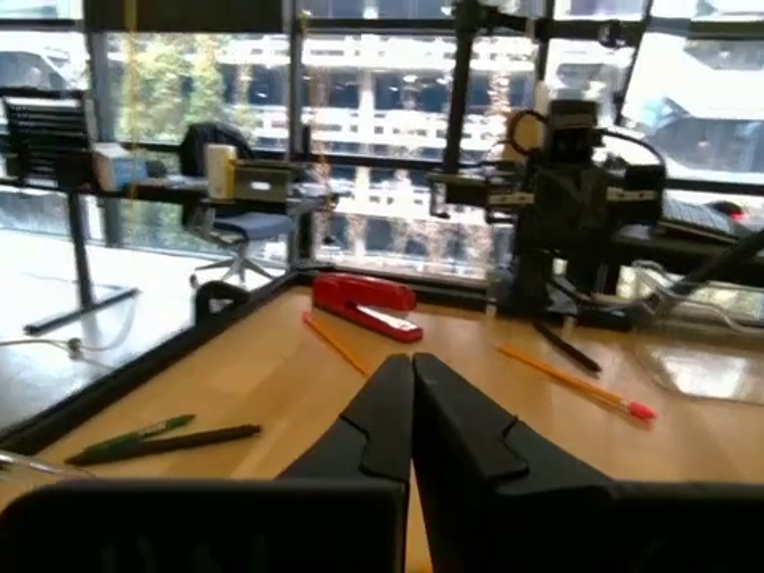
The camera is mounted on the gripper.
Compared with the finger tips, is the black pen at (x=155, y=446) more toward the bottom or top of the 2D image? bottom
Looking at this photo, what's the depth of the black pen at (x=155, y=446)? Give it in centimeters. 40.7 centimetres
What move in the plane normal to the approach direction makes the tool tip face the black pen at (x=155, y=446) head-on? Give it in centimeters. 17.8 centimetres left, then 19.9 centimetres down
